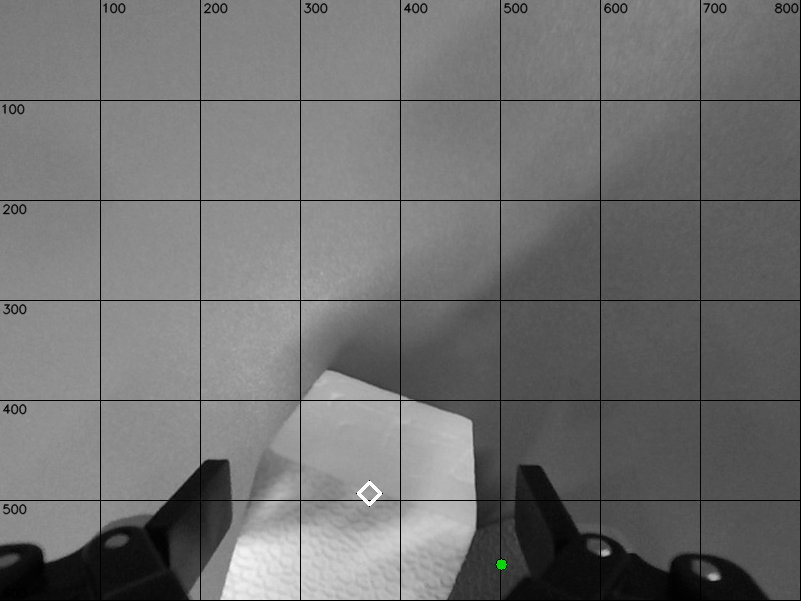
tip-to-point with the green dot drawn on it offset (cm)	4.4 to the right, 2.8 down, 0.2 forward
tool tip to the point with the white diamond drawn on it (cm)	4.2
